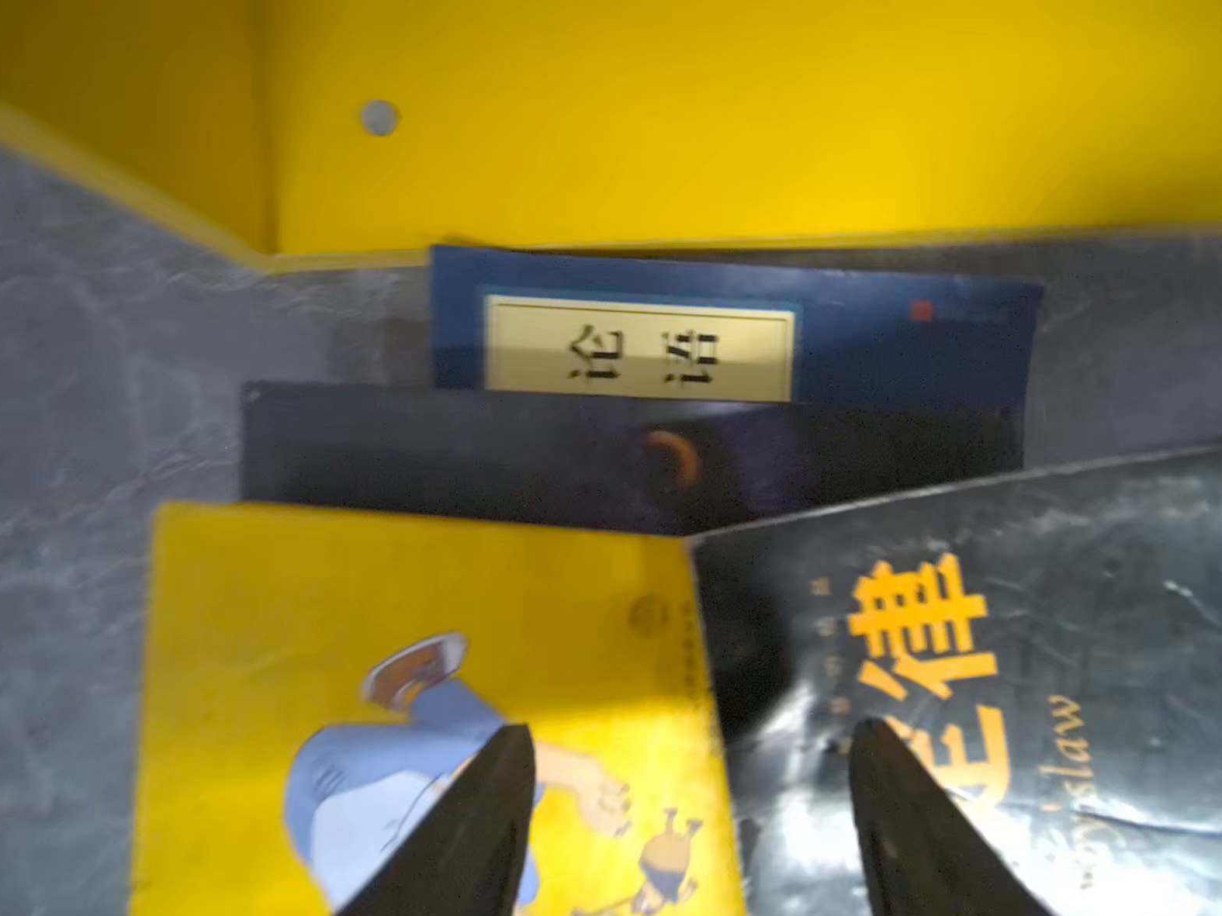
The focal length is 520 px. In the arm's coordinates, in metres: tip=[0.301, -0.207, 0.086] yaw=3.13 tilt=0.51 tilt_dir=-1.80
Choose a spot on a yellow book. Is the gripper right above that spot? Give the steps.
Yellow book: at (410, 644)
Going straight down, the gripper lands at: (663, 683)
Offset right in the image ≈ -0.058 m
Offset up in the image ≈ 0.011 m
Image right, in the arm's axes = (cos(yaw), sin(yaw)) = (cos(3.13), sin(3.13)) = (-1.000, 0.012)
Image up, in the arm's axes = (-sin(yaw), cos(yaw)) = (-0.012, -1.000)
Move = offset right · image right + offset up · image up = -0.058 · (-1.000, 0.012) + 0.011 · (-0.012, -1.000) = (0.058, -0.012) m
Goal = tip + move = (0.301, -0.207) + (0.058, -0.012) = (0.359, -0.219) m
Distance to move = √(0.058² + (-0.012)²) = 0.059 m
Lined up (within 0.02 m)? 0.059 ≥ 0.02, so no
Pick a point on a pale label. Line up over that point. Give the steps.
Pale label: at (733, 340)
Going straight down, the gripper lands at: (663, 683)
Offset right in the image ≈ 0.024 m
Offset up in the image ≈ 0.084 m
Image right, in the arm's axes = (cos(yaw), sin(yaw)) = (cos(3.13), sin(3.13)) = (-1.000, 0.012)
Image up, in the arm's axes = (-sin(yaw), cos(yaw)) = (-0.012, -1.000)
Move = offset right · image right + offset up · image up = 0.024 · (-1.000, 0.012) + 0.084 · (-0.012, -1.000) = (-0.025, -0.084) m
Goal = tip + move = (0.301, -0.207) + (-0.025, -0.084) = (0.276, -0.291) m
Distance to move = √((-0.025)² + (-0.084)²) = 0.088 m
Lined up before the move (within 0.02 m)? 0.088 ≥ 0.02, so no
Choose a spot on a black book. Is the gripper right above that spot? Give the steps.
Black book: at (1095, 686)
Going straight down, the gripper lands at: (663, 683)
Offset right in the image ≈ 0.106 m
Offset up in the image ≈ -0.002 m
Image right, in the arm's axes = (cos(yaw), sin(yaw)) = (cos(3.13), sin(3.13)) = (-1.000, 0.012)
Image up, in the arm's axes = (-sin(yaw), cos(yaw)) = (-0.012, -1.000)
Move = offset right · image right + offset up · image up = 0.106 · (-1.000, 0.012) + (-0.002) · (-0.012, -1.000) = (-0.106, 0.003) m
Goal = tip + move = (0.301, -0.207) + (-0.106, 0.003) = (0.195, -0.204) m
Distance to move = √((-0.106)² + 0.003²) = 0.106 m
Lined up (within 0.02 m)? 0.106 ≥ 0.02, so no
